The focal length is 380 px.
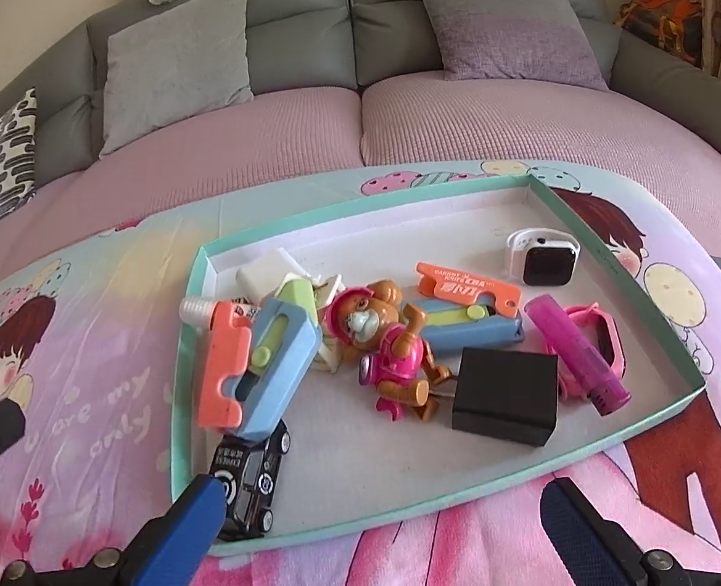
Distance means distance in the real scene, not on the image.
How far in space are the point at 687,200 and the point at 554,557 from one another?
60.4 centimetres

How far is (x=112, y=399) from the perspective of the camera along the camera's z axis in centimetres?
23.3

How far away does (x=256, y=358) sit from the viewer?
175 mm

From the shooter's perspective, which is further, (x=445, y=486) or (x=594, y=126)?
(x=594, y=126)

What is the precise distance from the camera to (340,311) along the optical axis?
0.665ft

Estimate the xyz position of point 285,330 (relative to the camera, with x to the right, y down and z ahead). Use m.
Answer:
(-0.036, 0.017, 0.179)

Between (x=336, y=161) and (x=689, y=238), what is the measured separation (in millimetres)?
429

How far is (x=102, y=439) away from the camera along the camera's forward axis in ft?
0.688

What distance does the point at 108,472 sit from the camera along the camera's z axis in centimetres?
19.1

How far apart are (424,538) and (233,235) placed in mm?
251

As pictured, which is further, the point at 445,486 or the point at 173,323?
the point at 173,323

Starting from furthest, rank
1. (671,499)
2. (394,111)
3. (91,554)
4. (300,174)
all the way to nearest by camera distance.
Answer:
(394,111) → (300,174) → (91,554) → (671,499)

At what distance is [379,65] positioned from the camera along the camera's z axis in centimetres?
82.4

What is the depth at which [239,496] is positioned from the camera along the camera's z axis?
147mm

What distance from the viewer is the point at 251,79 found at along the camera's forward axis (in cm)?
79.0

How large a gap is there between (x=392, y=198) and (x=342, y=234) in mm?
50

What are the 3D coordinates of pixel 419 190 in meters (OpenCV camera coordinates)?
(0.047, -0.085, 0.301)
